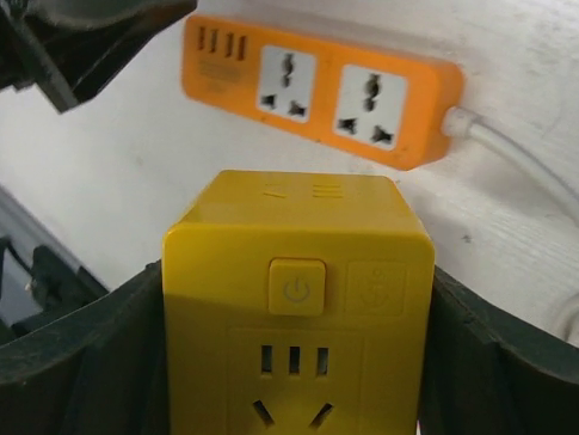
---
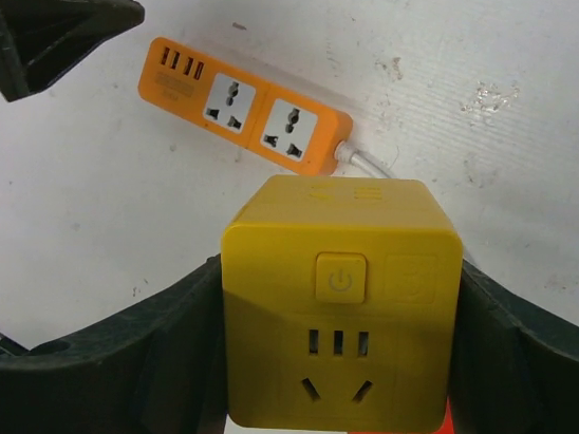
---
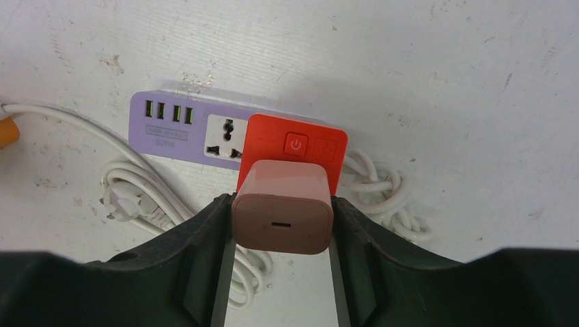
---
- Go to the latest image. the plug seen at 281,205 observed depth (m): 0.12
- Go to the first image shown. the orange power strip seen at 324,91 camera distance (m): 0.25
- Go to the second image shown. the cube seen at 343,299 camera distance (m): 0.11
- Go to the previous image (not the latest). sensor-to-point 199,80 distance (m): 0.33
